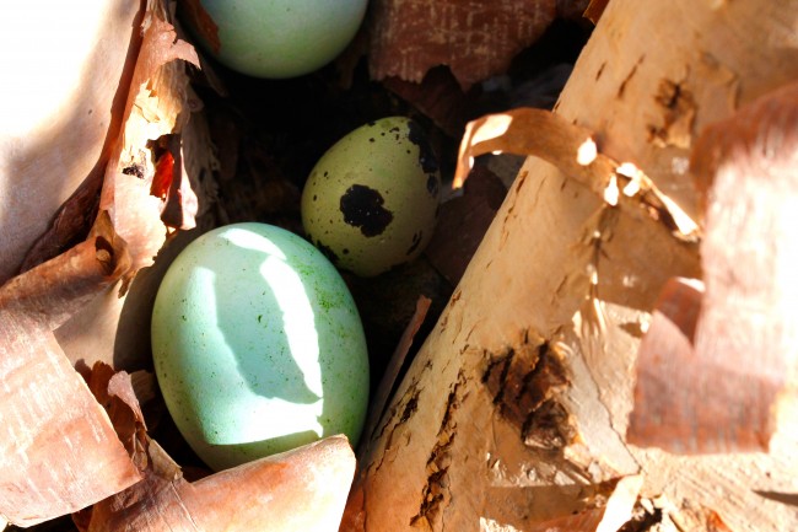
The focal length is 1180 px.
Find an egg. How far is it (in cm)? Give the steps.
Pixel: (257, 345)
Opposite edges: (220, 227), (289, 449)
Span in the image = √((289 - 220)² + (449 - 227)²) = 232 px
Real span ≈ 4.5 cm
Distance = focal length × real span / span in the image = 1180 × 4.5 / 232 = 22.9 cm
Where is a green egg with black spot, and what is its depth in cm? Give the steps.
Pixel: (373, 197)
Opposite edges: (340, 267), (410, 119)
Span in the image = √((410 - 340)² + (267 - 119)²) = 164 px
Real span ≈ 3.6 cm
Distance = focal length × real span / span in the image = 1180 × 3.6 / 164 = 25.9 cm
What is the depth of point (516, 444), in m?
0.20
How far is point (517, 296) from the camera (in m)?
0.20
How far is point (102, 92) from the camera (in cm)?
22.2
